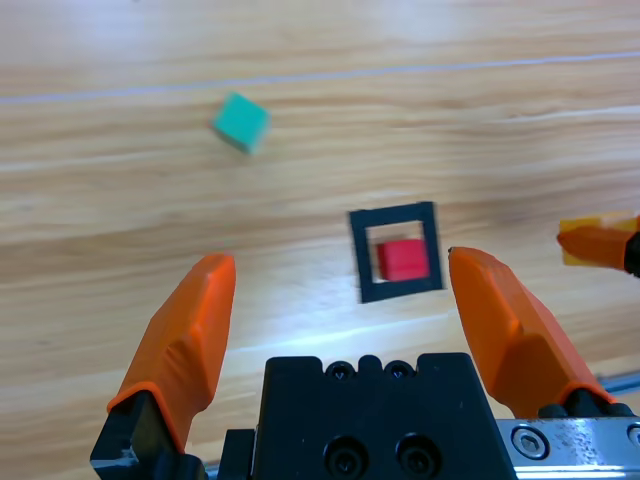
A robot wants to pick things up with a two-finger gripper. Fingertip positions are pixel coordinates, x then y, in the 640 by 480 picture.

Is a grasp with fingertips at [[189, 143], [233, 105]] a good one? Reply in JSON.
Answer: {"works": false, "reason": "finger_hits_object"}

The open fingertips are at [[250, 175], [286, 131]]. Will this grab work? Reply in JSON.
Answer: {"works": false, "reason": "slips"}

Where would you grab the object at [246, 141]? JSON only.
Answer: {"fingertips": [[216, 113], [270, 144]]}

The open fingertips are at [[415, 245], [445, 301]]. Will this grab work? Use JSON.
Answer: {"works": false, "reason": "finger_hits_object"}

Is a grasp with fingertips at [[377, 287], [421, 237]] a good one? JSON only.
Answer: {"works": true}

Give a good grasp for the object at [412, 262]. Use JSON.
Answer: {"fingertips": [[360, 252], [434, 262]]}

